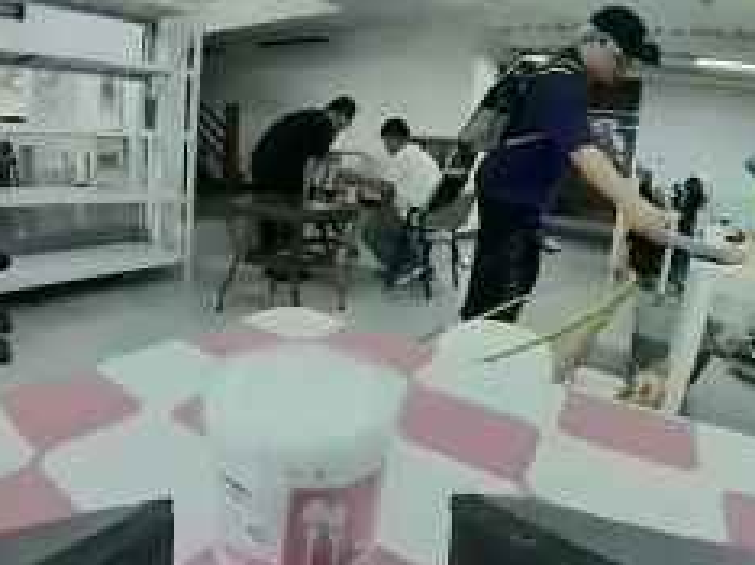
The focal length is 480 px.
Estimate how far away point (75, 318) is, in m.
2.497
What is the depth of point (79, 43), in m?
5.484
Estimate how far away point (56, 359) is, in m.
1.992
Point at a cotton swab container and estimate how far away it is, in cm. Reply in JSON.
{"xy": [301, 489], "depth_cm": 11.7}
